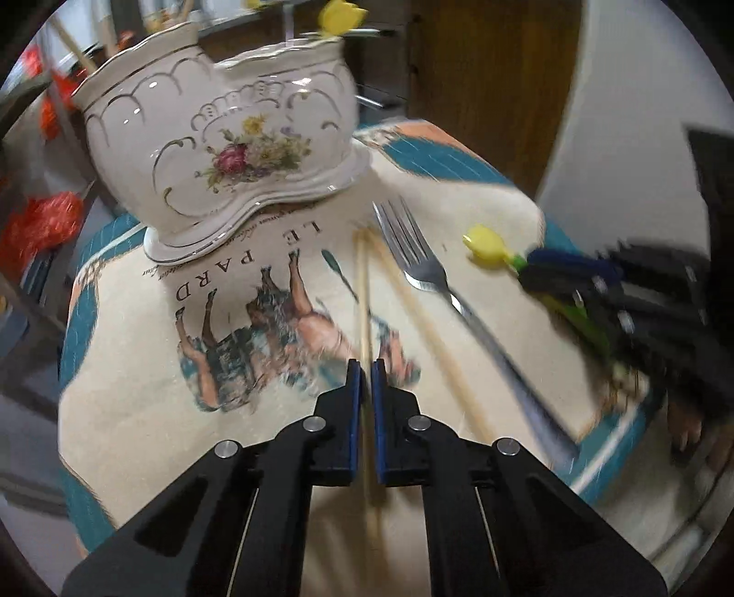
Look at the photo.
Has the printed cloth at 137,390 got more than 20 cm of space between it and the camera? No.
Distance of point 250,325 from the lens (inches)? About 5.7 in.
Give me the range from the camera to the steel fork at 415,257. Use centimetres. About 16.6 cm.
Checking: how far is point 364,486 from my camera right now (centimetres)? About 10.0 cm.
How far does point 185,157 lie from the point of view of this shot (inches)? About 4.3 in.
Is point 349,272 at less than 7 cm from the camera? No.
